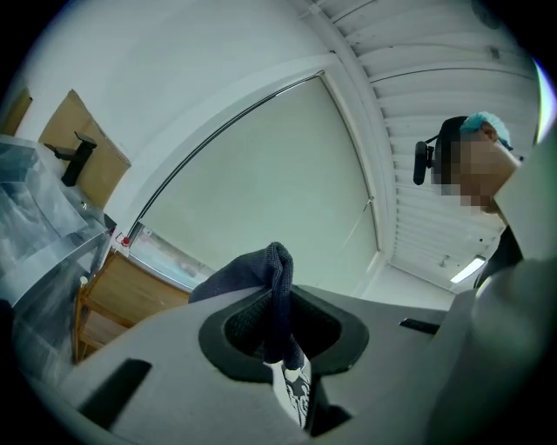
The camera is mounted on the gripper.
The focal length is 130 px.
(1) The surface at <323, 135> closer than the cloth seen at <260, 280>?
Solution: No.
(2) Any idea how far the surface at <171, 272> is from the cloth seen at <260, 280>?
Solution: About 46.8 inches.
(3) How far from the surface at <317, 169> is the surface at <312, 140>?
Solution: About 9.9 inches.
